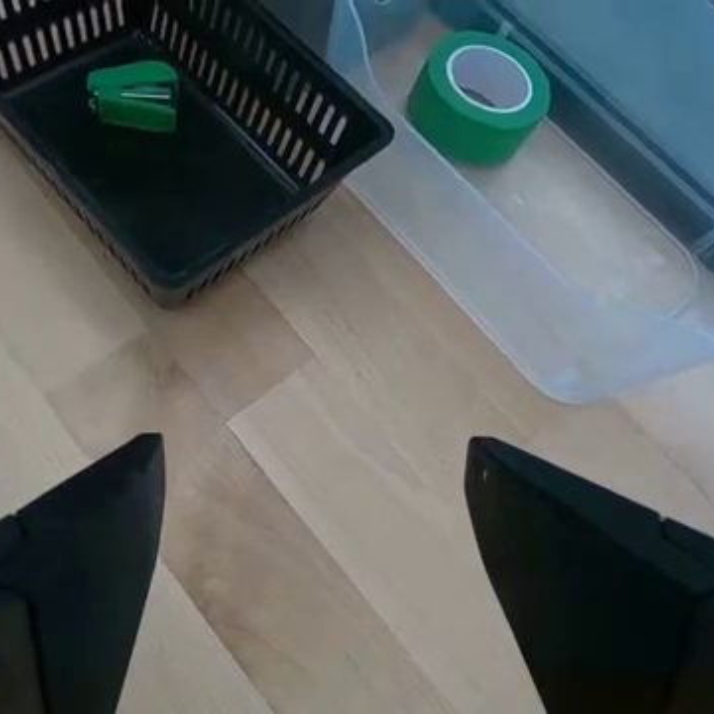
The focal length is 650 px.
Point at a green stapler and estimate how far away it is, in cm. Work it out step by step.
Location: (133, 94)
Endpoints: (92, 97), (177, 97)
Span in the image = 177 - 92 = 85 px
Actual span ≈ 3.6 cm
Distance from the camera = focal length · actual span / span in the image = 650 · 3.6 / 85 = 27.5 cm
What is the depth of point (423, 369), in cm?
26.7
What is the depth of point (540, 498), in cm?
8.2
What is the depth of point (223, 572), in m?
0.222
